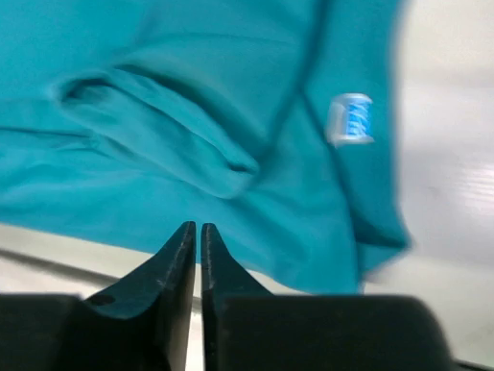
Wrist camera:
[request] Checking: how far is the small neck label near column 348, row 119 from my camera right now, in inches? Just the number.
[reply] 8.2
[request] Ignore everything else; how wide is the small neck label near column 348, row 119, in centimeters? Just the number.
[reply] 2.3
